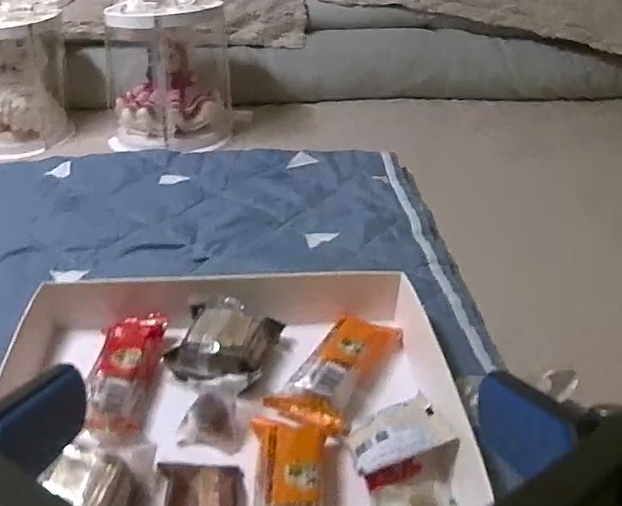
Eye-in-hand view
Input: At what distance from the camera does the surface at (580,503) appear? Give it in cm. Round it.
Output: It's 7 cm away.
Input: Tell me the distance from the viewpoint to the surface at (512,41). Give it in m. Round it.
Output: The camera is 1.11 m from the surface at (512,41).
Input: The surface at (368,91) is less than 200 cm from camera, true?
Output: Yes.
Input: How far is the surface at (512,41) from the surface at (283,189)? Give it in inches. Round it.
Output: Close to 26 in.
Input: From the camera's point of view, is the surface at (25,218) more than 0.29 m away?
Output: Yes.
